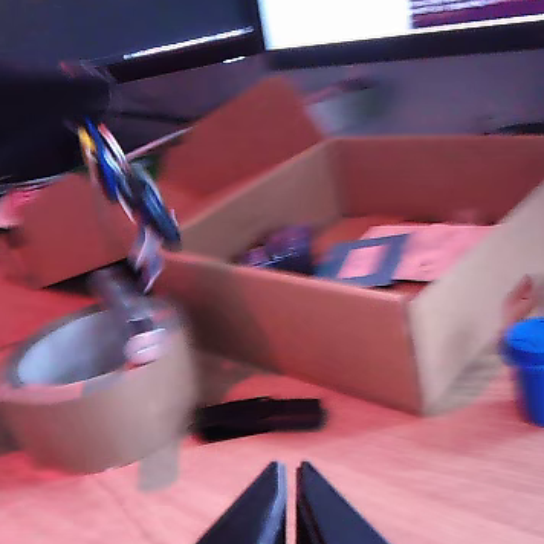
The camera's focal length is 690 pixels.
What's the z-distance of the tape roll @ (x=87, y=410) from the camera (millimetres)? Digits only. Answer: 351
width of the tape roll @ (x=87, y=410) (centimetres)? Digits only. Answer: 10.4
